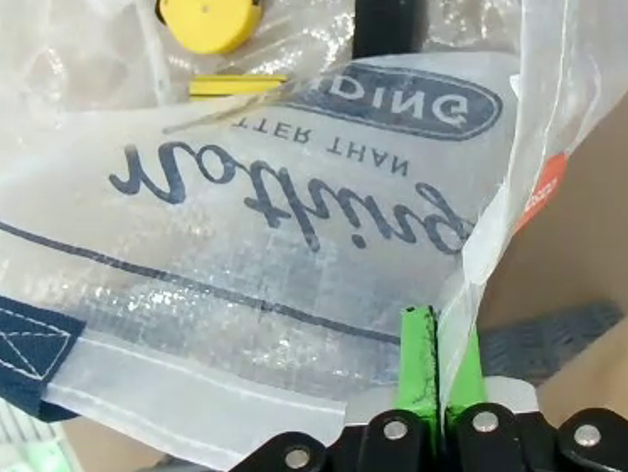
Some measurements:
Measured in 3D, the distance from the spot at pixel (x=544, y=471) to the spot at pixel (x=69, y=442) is 49.4 cm.
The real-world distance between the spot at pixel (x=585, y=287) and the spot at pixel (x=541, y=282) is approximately 2.9 cm.
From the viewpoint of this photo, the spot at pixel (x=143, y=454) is 47.1 cm away.
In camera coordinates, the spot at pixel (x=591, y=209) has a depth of 34.5 cm.
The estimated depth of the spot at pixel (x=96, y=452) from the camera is 48.4 cm.
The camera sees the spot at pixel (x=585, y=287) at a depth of 35.6 cm.
